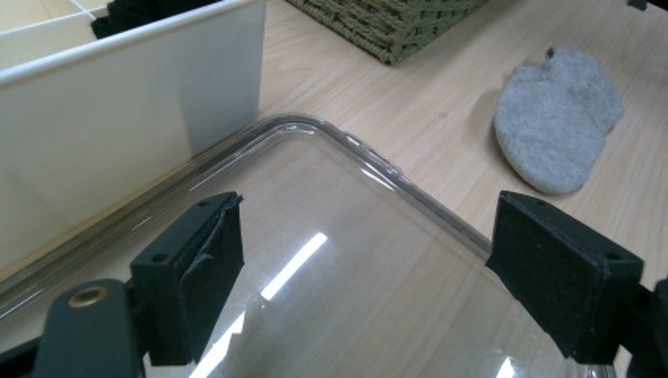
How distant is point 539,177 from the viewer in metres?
0.197

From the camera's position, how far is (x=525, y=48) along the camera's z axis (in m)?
0.296

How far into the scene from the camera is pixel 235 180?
169 mm

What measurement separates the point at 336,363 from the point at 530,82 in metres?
0.231

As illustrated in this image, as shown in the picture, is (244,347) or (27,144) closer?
(27,144)

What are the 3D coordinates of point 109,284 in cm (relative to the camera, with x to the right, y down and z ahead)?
(-4.2, 1.8, 6.3)

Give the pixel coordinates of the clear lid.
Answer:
(339, 260)

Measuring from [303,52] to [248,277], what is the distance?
0.540ft

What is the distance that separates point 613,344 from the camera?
66 millimetres

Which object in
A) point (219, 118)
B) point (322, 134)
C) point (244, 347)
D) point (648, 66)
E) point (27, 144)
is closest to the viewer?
point (27, 144)

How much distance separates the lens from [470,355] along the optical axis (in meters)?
0.141

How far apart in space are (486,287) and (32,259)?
191mm

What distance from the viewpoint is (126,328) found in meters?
0.053

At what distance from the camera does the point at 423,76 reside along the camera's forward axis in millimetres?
247

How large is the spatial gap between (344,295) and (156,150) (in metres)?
0.101

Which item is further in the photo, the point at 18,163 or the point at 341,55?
the point at 341,55

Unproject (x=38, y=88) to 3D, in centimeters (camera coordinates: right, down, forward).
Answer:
(-8.1, -2.7, 9.3)

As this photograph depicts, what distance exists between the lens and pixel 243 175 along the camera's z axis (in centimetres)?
17.2
